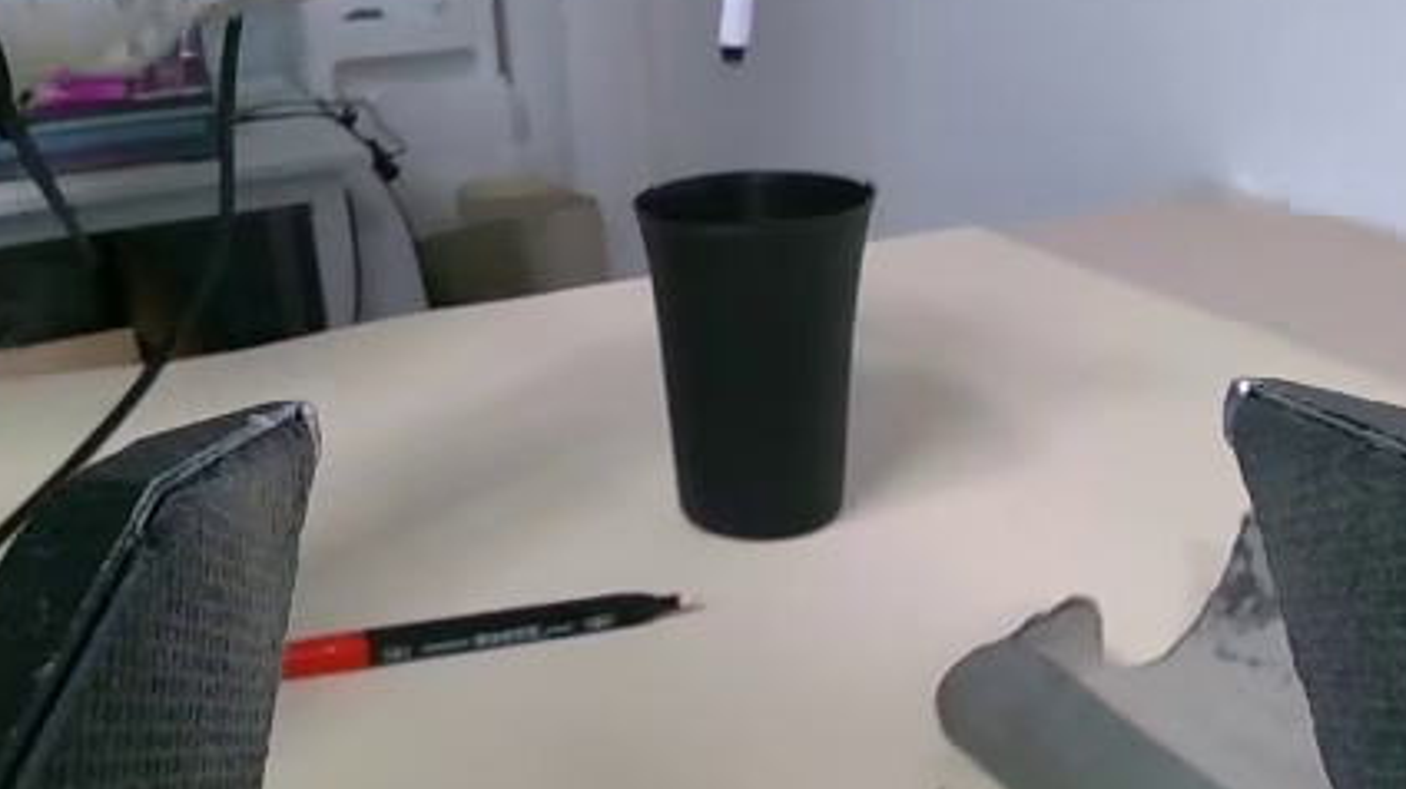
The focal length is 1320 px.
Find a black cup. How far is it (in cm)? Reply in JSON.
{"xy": [761, 465], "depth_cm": 44.1}
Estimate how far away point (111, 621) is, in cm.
6.6
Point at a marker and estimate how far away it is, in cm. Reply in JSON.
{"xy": [568, 621], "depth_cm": 40.2}
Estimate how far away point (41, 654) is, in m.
0.063
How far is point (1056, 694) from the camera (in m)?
0.307
